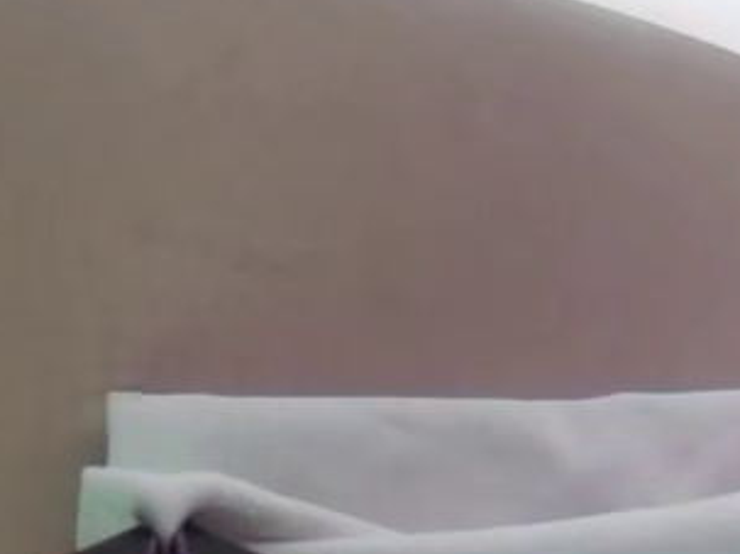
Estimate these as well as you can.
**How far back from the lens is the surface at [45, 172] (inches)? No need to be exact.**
Around 9 in.

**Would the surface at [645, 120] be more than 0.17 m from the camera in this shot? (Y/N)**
Y

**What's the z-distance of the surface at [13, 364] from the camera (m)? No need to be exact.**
0.21 m or so.

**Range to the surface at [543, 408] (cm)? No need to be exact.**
About 26 cm.

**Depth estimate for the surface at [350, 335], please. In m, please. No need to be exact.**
Its depth is about 0.25 m.

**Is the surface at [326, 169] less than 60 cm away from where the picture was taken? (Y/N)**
Y

